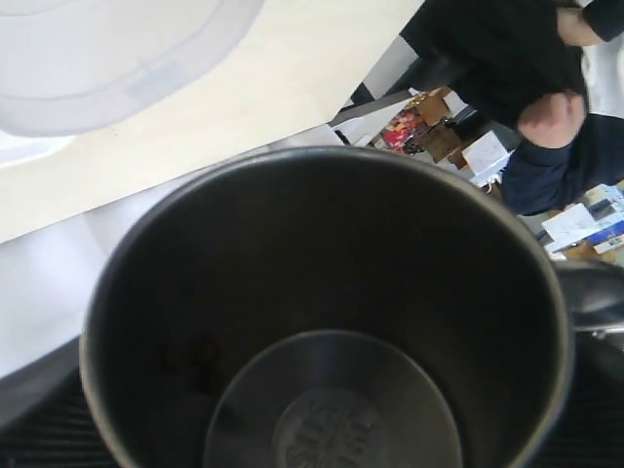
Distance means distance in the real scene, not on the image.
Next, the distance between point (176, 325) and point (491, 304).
7 centimeters
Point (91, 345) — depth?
8 centimeters
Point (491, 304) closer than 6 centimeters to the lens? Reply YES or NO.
NO
